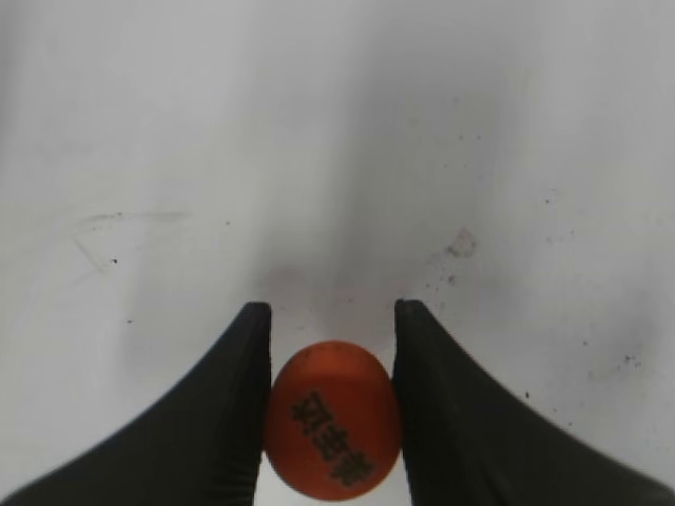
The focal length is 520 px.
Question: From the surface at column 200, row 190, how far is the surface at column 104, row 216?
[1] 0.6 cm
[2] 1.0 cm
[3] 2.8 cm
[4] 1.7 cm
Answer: [3]

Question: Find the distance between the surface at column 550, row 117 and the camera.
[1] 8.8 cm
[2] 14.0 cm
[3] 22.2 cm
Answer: [2]

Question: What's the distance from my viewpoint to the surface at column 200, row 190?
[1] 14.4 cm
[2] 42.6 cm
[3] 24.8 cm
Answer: [1]

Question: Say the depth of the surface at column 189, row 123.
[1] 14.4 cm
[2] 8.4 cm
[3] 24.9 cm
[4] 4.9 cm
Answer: [1]

